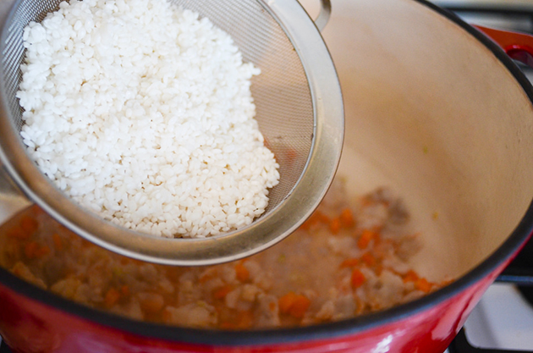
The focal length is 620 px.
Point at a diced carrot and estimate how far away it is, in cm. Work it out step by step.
Location: (293, 305)
Edge pixels: (277, 303), (308, 306)
Apparent size = sqrt((308 - 277)**2 + (306 - 303)**2) = 31 px
Actual size ~ 1.3 cm
Distance = focal length * actual size / apparent size = 620 * 1.3 / 31 = 26.0 cm
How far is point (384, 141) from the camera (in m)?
0.315
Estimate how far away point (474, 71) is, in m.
0.261
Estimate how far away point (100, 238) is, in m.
0.209
